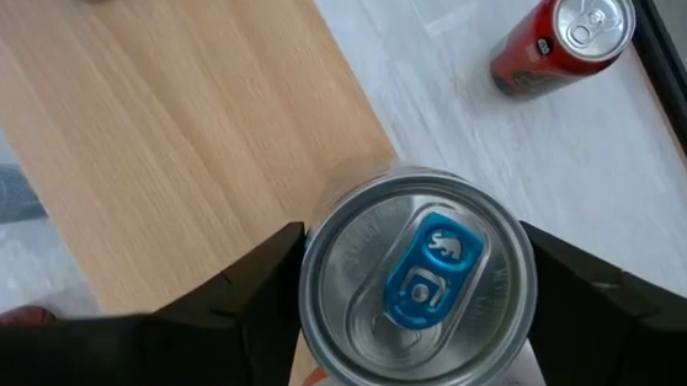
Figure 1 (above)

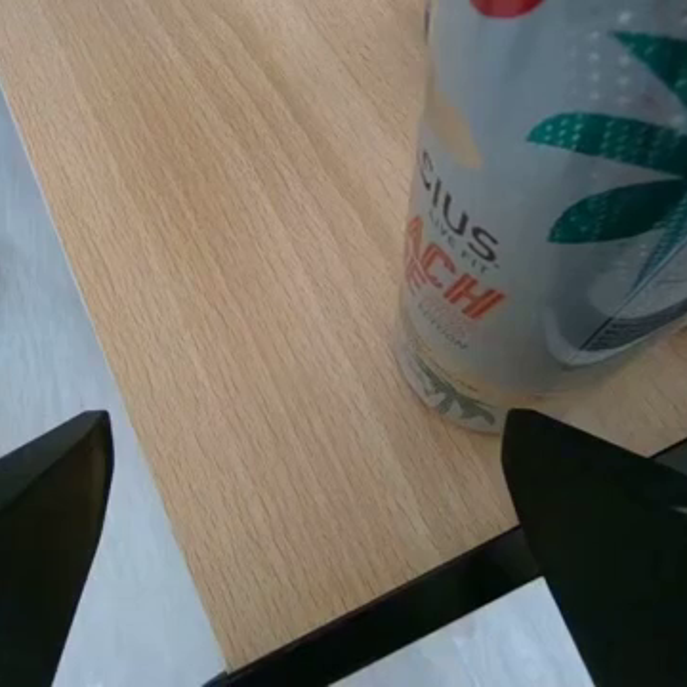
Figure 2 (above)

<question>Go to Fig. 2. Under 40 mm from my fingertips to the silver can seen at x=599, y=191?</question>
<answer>No.</answer>
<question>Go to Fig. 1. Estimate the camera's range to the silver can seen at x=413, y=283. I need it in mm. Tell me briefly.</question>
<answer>I'd estimate 84 mm.</answer>
